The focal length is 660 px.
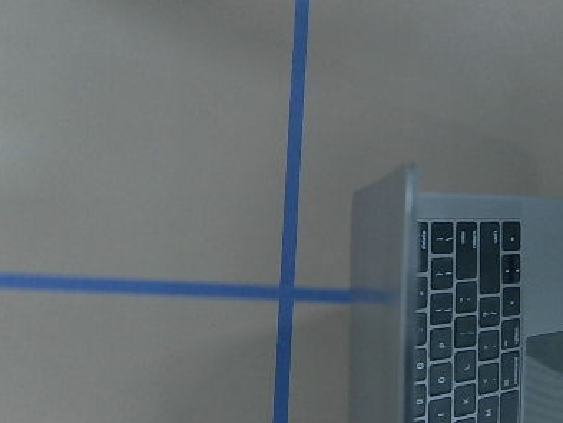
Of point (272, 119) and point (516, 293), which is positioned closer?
point (516, 293)

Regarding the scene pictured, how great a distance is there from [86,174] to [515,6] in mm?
330

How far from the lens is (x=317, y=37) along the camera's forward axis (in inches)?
18.85

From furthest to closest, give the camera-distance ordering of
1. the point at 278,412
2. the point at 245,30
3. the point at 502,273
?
1. the point at 245,30
2. the point at 278,412
3. the point at 502,273

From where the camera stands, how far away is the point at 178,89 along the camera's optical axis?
0.473m

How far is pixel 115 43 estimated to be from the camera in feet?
1.567

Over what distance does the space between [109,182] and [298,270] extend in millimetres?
141

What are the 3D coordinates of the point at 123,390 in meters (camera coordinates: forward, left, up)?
(0.451, 0.104, -0.119)

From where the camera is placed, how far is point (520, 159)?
471 mm

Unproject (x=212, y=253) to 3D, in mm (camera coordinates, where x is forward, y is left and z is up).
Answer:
(460, 47, -29)

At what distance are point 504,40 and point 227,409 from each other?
32.9 centimetres

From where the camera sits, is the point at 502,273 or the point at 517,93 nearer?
the point at 502,273

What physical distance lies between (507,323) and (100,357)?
0.268 metres

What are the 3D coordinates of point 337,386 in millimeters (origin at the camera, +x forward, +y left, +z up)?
(452, -38, -120)

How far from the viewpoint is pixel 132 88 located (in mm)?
474

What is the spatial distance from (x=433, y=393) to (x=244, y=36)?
27.5 cm

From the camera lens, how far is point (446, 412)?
15.09 inches

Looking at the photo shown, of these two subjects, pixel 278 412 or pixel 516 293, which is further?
pixel 278 412

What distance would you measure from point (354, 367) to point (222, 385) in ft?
0.300

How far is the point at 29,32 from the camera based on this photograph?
1.568ft

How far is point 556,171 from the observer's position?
1.547ft

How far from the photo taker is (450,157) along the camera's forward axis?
1.536ft

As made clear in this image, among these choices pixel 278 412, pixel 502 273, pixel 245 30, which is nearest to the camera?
pixel 502 273
